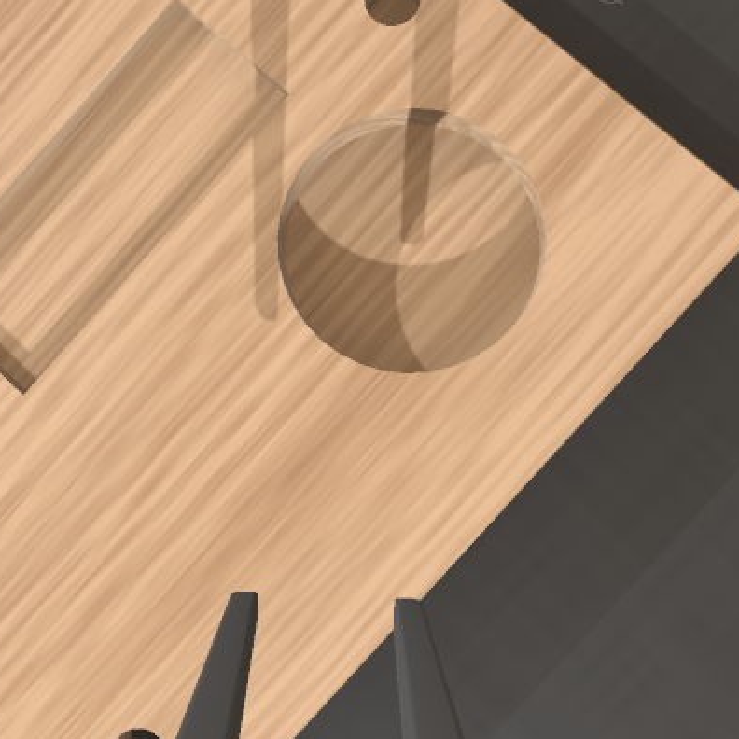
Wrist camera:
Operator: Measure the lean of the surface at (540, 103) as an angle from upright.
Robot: 90 deg
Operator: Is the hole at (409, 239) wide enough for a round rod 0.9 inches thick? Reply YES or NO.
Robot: YES
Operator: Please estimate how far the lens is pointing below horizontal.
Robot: 86 deg
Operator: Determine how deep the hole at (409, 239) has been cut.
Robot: 0.4 inches
